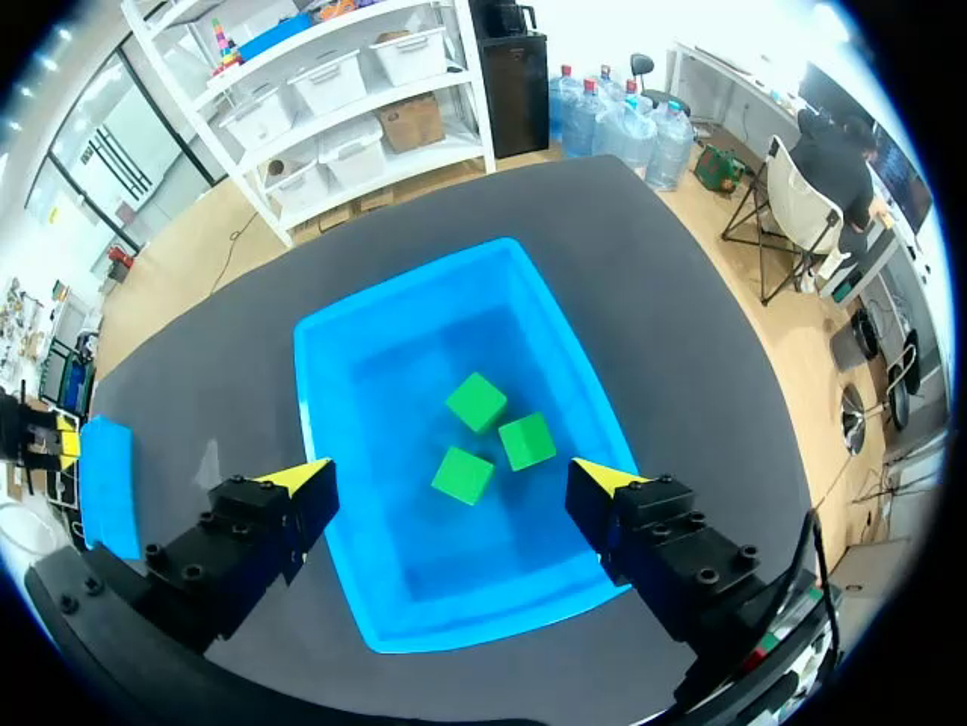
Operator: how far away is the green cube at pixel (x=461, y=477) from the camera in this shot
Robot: 18.6 cm.
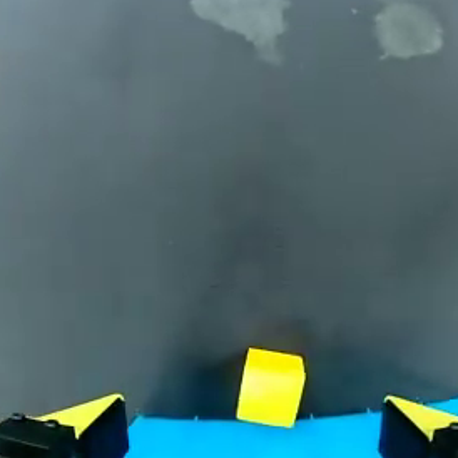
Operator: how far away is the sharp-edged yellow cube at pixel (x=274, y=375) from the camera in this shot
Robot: 16.8 cm.
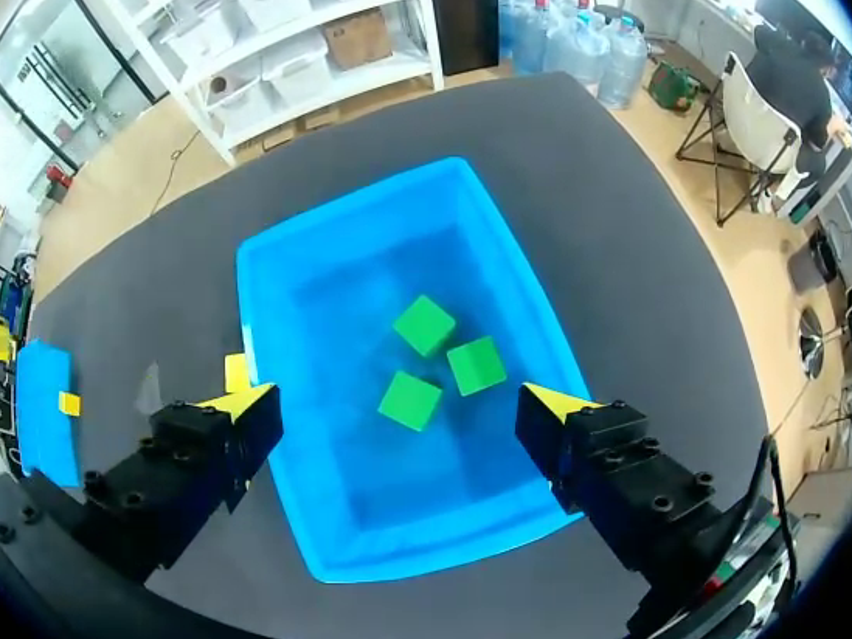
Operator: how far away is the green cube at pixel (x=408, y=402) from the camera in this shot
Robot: 18.6 cm.
